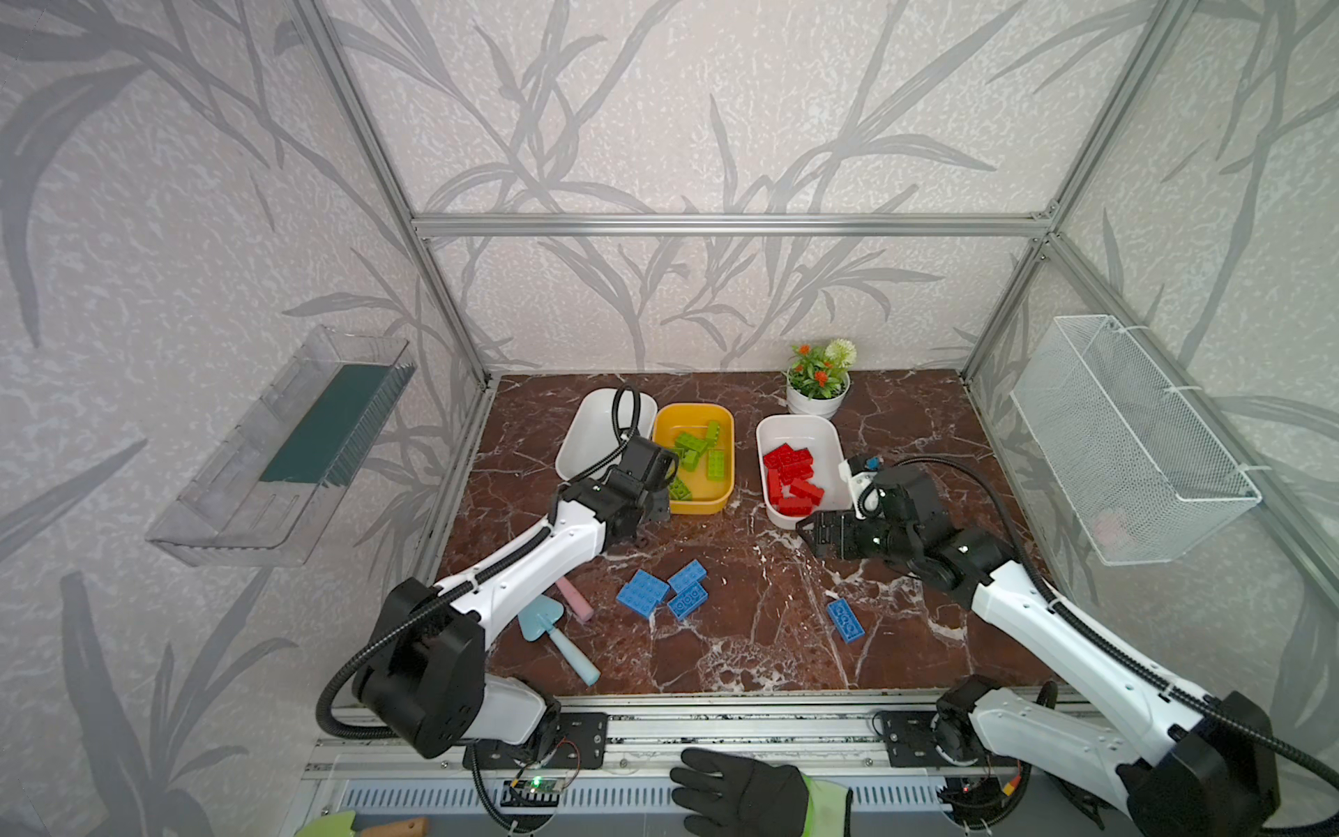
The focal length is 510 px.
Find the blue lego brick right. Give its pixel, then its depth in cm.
(847, 624), 84.3 cm
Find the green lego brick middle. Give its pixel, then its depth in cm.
(717, 470), 103.3 cm
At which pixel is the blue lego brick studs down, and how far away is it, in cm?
(688, 599), 87.0 cm
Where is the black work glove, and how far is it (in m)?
(711, 789), 0.700 m
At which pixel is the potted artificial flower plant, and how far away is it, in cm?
(817, 380), 101.7 cm
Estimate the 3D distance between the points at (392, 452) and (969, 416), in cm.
119.1
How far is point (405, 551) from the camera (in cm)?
97.4
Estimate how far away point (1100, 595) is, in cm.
88.6
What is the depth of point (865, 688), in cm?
79.9
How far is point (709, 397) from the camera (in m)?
1.187
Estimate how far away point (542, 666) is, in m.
0.823
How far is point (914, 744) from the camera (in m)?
0.743
